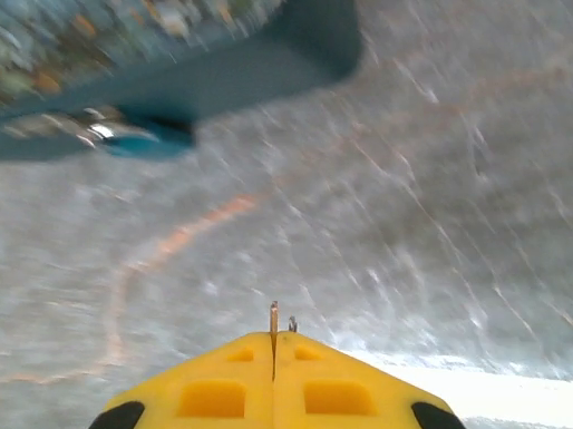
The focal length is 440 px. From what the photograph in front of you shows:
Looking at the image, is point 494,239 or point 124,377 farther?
point 124,377

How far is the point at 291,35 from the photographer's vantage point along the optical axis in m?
0.097

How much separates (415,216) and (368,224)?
0.016 meters

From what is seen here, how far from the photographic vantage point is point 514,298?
5.50 inches

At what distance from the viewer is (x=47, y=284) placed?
0.219 metres

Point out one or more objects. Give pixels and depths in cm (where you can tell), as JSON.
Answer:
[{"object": "padlock", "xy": [128, 132], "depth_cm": 14.8}, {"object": "thin key", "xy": [272, 317]}]

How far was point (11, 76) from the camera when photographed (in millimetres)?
111

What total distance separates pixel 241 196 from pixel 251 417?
4.59 inches

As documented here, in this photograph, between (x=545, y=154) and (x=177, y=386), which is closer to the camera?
(x=177, y=386)

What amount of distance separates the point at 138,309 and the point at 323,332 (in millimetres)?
87

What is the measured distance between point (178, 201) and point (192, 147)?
0.024m

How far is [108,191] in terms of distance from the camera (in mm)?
199

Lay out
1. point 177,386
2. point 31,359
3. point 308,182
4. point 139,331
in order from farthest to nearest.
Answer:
point 31,359
point 139,331
point 308,182
point 177,386

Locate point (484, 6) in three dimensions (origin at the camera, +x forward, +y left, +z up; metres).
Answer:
(0.134, -0.062, 0.066)

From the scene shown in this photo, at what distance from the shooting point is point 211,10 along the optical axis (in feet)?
0.287

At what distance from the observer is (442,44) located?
0.459 feet

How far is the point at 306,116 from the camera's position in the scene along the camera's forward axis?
16.0cm

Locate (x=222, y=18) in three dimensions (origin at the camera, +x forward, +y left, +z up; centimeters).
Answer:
(8.7, 1.3, 4.0)
